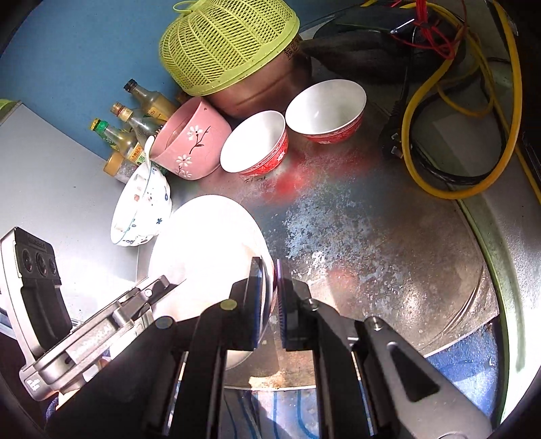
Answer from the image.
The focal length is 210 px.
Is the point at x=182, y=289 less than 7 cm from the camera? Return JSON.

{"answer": false}

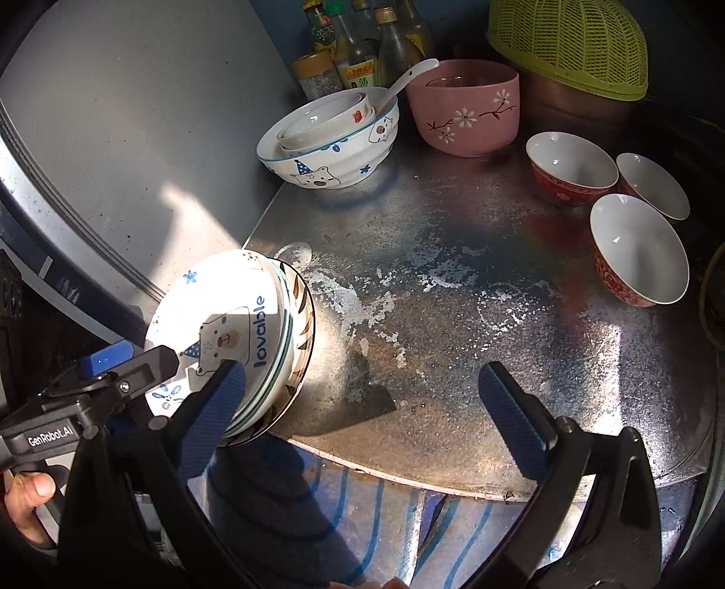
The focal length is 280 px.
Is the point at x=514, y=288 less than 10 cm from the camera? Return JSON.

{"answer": false}

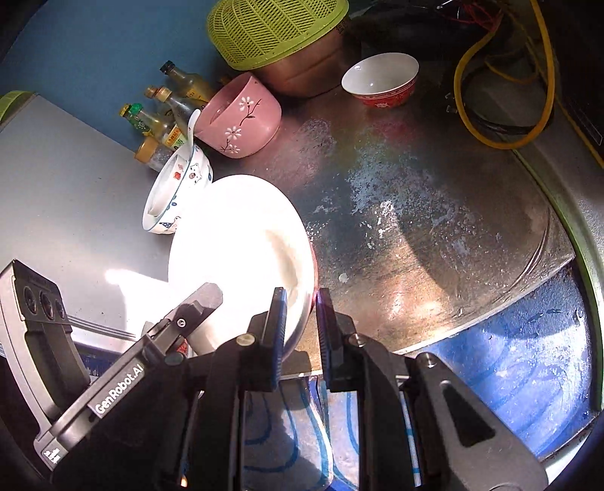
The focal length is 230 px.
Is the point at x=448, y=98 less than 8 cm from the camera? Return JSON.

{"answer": false}

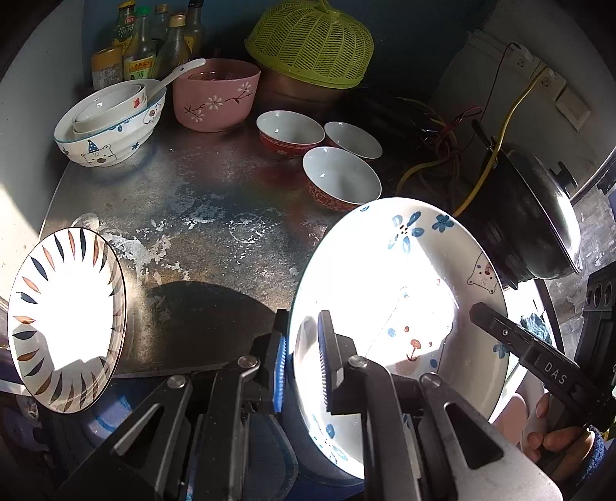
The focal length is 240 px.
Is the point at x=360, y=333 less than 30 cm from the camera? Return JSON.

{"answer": true}

